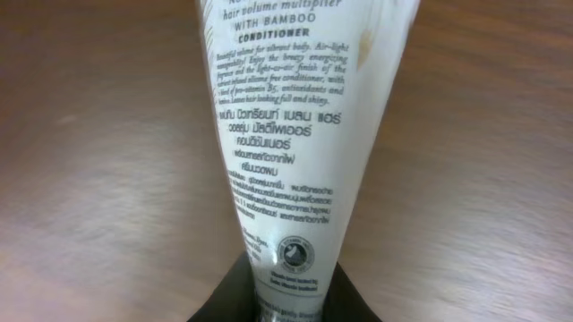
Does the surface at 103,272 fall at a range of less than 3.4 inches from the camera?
No.
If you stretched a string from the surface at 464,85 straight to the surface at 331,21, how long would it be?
2.3 inches.
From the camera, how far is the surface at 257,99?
2.6 inches.
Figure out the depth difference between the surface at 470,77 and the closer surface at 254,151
1.0 inches.
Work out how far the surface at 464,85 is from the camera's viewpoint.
3.7 inches.
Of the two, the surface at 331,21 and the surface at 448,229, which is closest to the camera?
The surface at 331,21.
